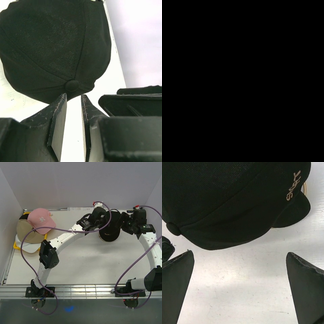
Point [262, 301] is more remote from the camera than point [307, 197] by 7.4 centimeters.
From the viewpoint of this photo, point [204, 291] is 47.1 centimeters away.
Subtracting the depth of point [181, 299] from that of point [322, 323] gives -4.6 centimeters.
